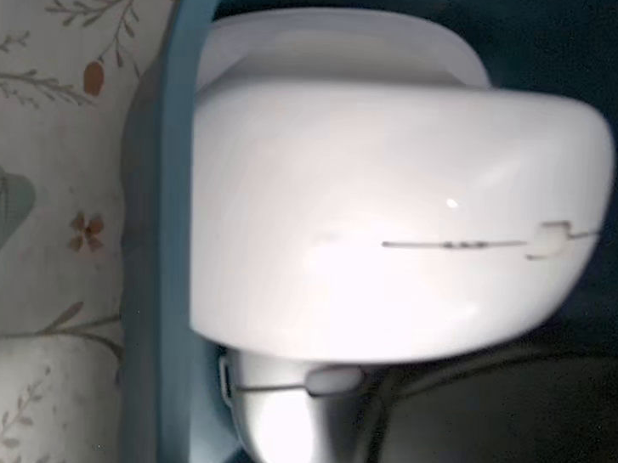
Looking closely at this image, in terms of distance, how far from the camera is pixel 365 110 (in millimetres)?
115

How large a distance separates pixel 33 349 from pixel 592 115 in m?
0.136

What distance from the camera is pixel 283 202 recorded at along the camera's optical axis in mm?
111

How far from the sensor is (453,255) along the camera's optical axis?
127 millimetres

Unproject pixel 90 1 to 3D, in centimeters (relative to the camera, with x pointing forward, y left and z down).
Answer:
(14.0, 5.6, -5.6)

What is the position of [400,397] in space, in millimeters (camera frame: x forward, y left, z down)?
(138, -18, 34)

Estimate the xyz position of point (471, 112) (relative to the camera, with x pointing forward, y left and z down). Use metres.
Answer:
(0.125, -0.029, -0.022)

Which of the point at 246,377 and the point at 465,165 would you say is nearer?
the point at 465,165

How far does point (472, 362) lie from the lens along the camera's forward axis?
143 millimetres

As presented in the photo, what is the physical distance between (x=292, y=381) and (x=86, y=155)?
0.076 metres

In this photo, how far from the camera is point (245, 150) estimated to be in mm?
108

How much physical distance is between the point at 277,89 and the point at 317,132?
0.011 metres

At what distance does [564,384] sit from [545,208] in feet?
0.136

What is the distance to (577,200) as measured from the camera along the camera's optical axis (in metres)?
0.143

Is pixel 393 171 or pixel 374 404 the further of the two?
pixel 374 404

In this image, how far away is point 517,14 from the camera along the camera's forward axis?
17.4 centimetres

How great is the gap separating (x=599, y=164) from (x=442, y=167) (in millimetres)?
43

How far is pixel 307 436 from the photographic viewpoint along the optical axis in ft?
0.498

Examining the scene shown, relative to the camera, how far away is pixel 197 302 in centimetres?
11.4

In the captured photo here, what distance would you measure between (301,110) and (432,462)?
0.080m
